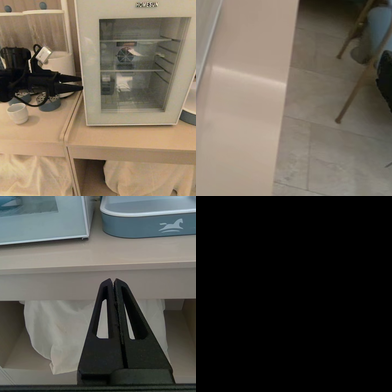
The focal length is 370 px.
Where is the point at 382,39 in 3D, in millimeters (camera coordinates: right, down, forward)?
(329, -229, 1507)

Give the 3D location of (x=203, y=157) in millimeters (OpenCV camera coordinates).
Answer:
(-91, 60, 369)

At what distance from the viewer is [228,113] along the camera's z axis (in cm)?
41.6

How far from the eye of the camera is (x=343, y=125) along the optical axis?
1.762 metres

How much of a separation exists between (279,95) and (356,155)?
1271mm

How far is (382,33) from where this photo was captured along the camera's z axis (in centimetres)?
153.8

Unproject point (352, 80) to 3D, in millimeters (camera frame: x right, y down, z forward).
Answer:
(286, -93, 1991)

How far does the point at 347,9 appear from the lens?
7.942 ft

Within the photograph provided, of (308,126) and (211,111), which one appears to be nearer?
(211,111)

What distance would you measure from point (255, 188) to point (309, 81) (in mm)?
1528

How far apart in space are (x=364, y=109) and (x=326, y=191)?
531 millimetres

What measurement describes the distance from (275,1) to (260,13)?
0.047 m

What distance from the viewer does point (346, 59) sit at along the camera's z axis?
6.896 feet

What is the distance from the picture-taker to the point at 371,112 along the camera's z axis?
1.886m

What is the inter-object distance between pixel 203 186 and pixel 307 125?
4.396ft

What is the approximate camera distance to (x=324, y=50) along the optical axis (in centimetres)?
208.3

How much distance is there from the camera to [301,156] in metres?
1.556

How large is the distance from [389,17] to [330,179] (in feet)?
2.207

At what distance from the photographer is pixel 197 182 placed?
349 mm
